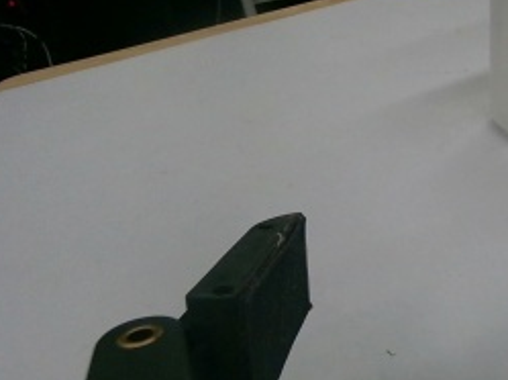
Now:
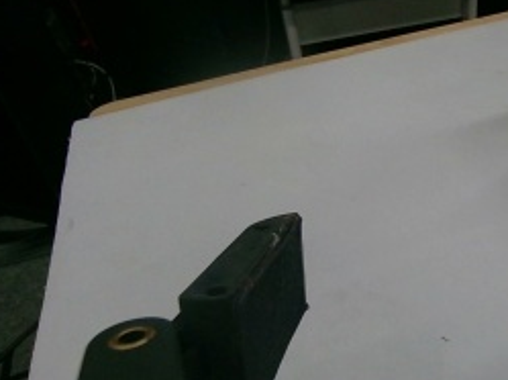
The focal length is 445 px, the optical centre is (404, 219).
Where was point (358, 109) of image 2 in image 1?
[300, 78]
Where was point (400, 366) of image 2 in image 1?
out of view
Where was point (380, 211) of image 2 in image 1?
[321, 199]
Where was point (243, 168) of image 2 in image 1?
[166, 152]
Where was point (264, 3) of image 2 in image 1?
out of view
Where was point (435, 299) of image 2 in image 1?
[382, 303]
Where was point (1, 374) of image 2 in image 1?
out of view
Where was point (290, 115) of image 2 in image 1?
[223, 87]
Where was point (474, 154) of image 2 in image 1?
[429, 127]
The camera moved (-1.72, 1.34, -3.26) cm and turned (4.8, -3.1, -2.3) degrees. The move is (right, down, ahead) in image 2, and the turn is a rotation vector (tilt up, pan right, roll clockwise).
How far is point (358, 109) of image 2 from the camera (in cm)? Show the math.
Match in image 1: (300, 78)
Lens distortion: small
Corrected for the turn = (300, 78) rotated by (-4.8, 3.1, 2.3) degrees = (332, 116)
Parallax in x = 332 − 358 = -26 px
Pixels from centre = 332 − 404 = -72 px
Depth = (focal length × move right − pixels from centre × move ahead) / parallax = (445 × (-1.72) − (-72) × (-3.26)) / (-26) = (-765.4 − 234.72) / (-26) = -1000.12 / (-26) = 38.5 cm
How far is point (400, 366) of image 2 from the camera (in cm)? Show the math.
Match in image 1: out of view, so can't triangulate
Depth ≈ 20.1 cm
